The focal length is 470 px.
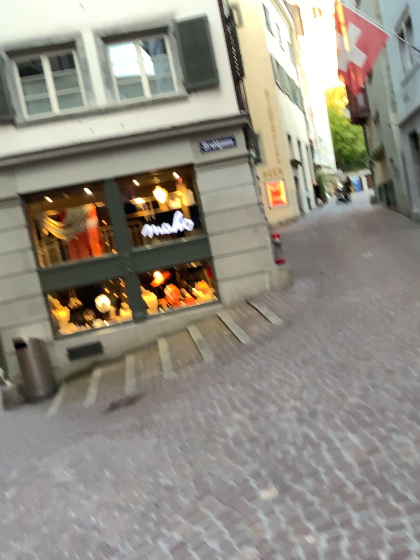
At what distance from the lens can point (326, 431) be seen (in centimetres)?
341

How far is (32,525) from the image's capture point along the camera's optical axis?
11.2 ft

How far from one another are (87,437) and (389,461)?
10.8 feet

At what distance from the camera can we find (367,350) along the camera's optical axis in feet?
16.2

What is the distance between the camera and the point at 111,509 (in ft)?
10.6

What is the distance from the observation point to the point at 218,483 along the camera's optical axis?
3133mm

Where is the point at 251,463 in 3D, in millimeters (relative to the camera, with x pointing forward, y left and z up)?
(3277, -298, -1327)

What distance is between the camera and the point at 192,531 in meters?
2.66

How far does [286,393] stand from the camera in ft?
14.6

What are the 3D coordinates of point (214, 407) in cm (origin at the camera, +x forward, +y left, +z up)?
(478, -6, -136)

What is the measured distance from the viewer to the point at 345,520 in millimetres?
2348

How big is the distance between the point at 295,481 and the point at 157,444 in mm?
1726

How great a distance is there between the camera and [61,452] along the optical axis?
4742 millimetres

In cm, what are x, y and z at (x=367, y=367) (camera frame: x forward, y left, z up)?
(445, -151, -89)
